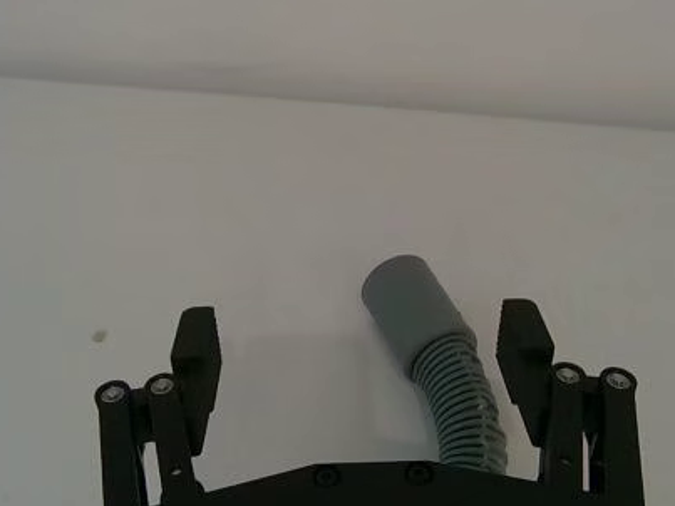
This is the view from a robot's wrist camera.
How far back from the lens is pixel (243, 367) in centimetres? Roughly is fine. around 26 centimetres
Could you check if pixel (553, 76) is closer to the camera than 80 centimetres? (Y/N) Y
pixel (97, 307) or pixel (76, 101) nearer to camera pixel (97, 307)
